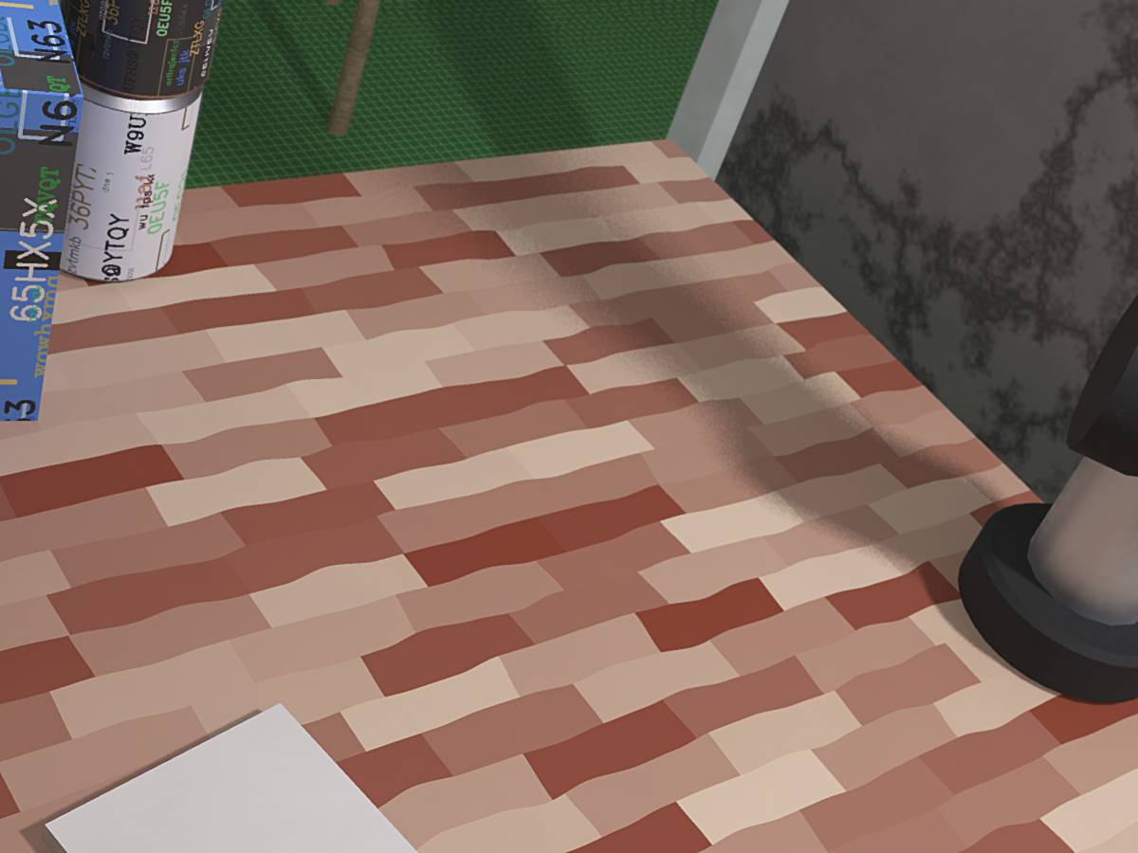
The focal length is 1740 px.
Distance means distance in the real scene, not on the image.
measured distance the spot at 213,89 to the spot at 746,656	179 centimeters
straight-line distance the spot at 284,104 to the spot at 33,391	171 centimeters
the spot at 342,777 ↔ the spot at 149,820 distance	8 centimeters
depth at the spot at 284,104	244 centimeters
depth at the spot at 77,186	86 centimeters
distance from camera to the spot at 746,656	83 centimeters
measured depth of the spot at 33,391	79 centimeters
